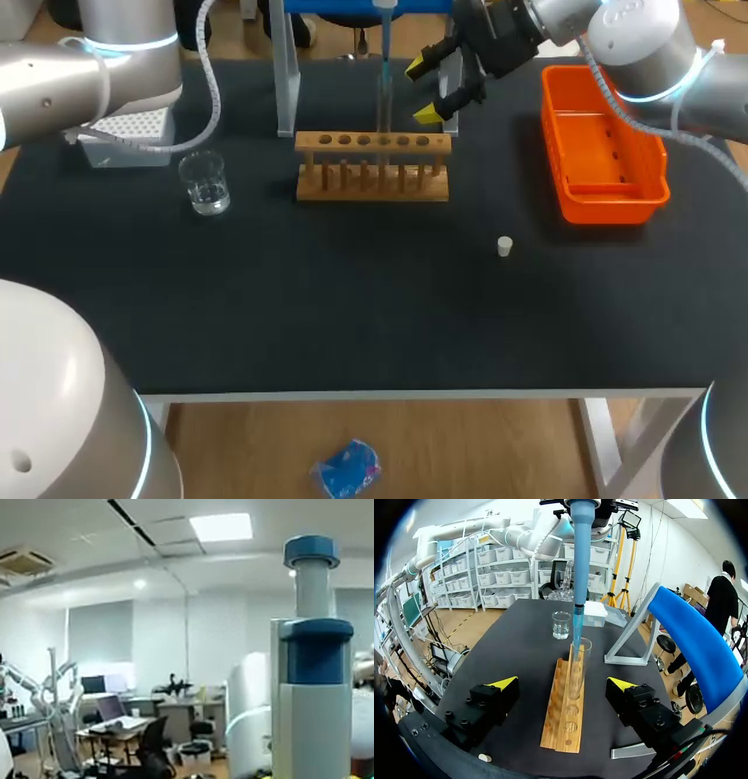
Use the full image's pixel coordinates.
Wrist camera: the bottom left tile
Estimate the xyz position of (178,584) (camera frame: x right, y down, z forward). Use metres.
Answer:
(-0.159, -0.866, 4.979)

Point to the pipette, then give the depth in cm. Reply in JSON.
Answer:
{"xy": [311, 693], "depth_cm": 8.3}

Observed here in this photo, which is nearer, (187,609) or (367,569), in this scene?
(367,569)

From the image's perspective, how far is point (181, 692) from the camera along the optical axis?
4746mm

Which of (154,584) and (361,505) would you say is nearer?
(361,505)

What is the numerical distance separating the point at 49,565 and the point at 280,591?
148.66 inches

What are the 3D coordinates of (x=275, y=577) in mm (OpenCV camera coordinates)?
(1298, -951, 4507)

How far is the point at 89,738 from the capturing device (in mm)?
2475

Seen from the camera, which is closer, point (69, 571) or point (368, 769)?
point (368, 769)

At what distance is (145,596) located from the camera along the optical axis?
5646 millimetres

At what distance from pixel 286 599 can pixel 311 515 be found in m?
2.477

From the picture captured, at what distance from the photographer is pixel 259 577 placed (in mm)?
4558

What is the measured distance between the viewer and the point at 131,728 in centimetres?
237.9

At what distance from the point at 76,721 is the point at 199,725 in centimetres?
136.0

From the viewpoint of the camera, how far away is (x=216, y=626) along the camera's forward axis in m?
5.364

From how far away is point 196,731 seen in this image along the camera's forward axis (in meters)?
3.373

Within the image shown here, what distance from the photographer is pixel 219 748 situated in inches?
155.84

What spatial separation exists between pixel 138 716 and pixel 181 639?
108.61 inches
